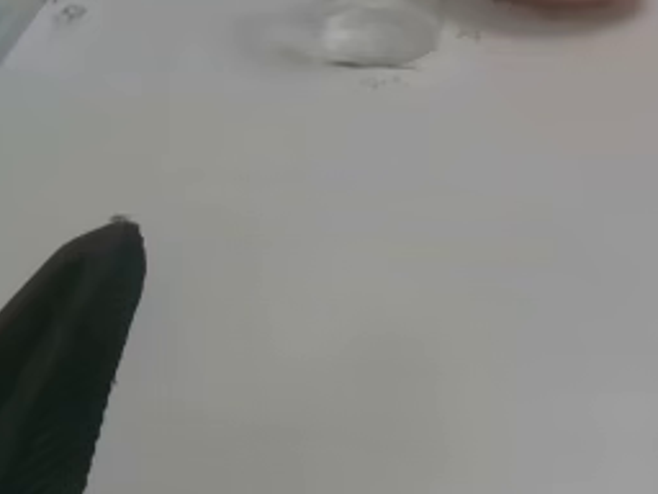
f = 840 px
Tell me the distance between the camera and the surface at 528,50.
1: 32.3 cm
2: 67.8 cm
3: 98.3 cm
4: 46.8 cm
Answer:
4
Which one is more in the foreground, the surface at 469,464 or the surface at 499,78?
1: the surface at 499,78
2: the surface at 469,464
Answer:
2
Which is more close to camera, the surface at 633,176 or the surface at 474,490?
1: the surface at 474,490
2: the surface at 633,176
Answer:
1
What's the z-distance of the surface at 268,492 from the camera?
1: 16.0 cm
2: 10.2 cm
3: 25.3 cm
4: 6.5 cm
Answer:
3
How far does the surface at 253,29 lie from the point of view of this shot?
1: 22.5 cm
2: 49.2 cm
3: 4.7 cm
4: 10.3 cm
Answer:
2
